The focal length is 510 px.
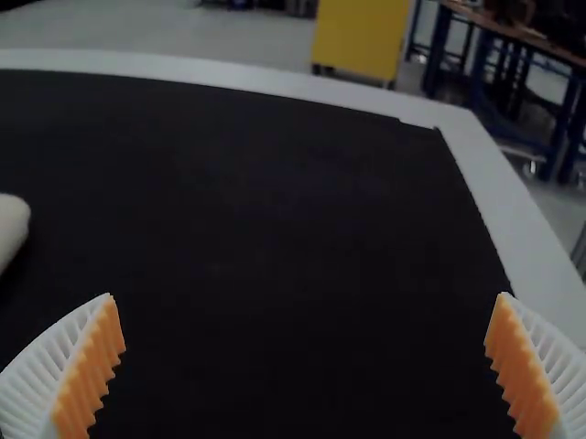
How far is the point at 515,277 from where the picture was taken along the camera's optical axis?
0.486 metres

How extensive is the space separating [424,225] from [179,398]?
1.151ft

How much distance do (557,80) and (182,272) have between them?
16.182ft

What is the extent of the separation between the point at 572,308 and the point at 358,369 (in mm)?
267

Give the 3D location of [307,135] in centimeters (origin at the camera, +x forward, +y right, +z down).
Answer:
(71.8, 1.0, -13.6)

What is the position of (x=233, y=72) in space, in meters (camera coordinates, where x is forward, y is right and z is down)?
(0.965, -0.132, -0.317)

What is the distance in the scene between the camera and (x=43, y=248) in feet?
1.319

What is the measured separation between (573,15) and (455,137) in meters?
2.205

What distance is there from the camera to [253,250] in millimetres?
455

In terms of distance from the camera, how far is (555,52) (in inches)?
88.42

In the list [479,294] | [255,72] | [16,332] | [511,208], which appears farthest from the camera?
[255,72]

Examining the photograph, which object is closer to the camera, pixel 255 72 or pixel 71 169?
pixel 71 169

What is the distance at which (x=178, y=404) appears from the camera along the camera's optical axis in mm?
294

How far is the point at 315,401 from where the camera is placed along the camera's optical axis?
316 millimetres

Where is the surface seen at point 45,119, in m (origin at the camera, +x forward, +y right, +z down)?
(0.645, -0.379, -0.166)

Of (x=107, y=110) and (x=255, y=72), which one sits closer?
(x=107, y=110)

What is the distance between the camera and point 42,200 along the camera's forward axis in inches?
18.39

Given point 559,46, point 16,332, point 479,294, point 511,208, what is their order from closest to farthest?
point 16,332
point 479,294
point 511,208
point 559,46

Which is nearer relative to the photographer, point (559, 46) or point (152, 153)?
point (152, 153)

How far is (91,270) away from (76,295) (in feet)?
0.117

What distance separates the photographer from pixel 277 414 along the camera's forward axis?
0.302 metres

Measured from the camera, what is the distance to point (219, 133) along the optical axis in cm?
67.5

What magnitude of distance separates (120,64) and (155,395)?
0.819 m
